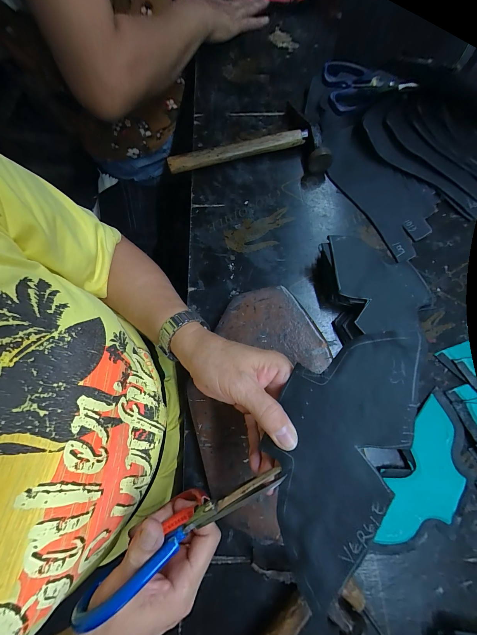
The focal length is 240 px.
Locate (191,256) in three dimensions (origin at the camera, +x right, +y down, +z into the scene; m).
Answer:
(-0.067, -0.087, 0.344)

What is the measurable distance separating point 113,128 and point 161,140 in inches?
3.86

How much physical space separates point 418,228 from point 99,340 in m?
0.420

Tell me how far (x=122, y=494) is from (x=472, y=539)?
367mm

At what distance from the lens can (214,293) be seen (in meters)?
0.331

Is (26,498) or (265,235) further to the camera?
(265,235)

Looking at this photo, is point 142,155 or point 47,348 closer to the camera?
point 47,348

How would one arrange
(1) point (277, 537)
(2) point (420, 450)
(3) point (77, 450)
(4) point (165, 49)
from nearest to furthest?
(3) point (77, 450) → (1) point (277, 537) → (2) point (420, 450) → (4) point (165, 49)

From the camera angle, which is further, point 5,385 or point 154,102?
point 154,102

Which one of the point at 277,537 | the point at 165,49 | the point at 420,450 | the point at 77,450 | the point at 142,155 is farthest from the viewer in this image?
the point at 142,155

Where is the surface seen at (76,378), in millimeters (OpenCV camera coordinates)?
(-117, 44, 173)

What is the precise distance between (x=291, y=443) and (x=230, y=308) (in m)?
0.172

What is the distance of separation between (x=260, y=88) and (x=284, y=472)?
550 mm

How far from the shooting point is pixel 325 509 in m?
0.163

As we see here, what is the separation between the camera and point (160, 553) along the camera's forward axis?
0.552ft

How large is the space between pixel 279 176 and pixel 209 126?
166 millimetres

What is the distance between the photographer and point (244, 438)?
0.882 feet

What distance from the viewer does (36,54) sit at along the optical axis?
401 mm

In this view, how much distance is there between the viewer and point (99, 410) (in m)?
0.185

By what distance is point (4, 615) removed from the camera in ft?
0.432

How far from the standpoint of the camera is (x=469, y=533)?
0.261m

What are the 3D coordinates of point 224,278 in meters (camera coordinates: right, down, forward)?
(-0.019, -0.054, 0.336)

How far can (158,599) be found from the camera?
176 millimetres
